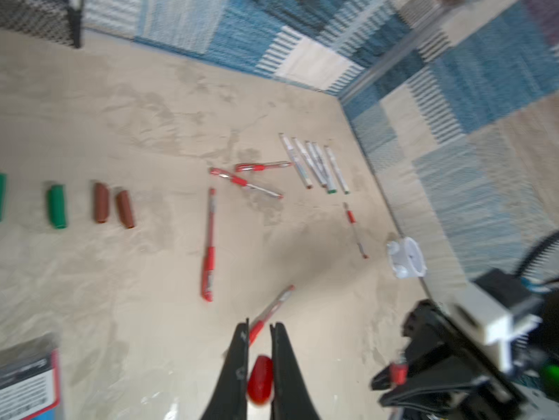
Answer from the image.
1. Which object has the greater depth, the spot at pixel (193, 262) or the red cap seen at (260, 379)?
spot at pixel (193, 262)
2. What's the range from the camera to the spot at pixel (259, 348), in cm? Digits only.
32.3
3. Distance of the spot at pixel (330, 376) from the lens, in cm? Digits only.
39.0
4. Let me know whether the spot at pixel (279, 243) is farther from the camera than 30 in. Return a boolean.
False
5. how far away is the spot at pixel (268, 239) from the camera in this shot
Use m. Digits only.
0.398
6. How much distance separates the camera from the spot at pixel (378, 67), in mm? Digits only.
754
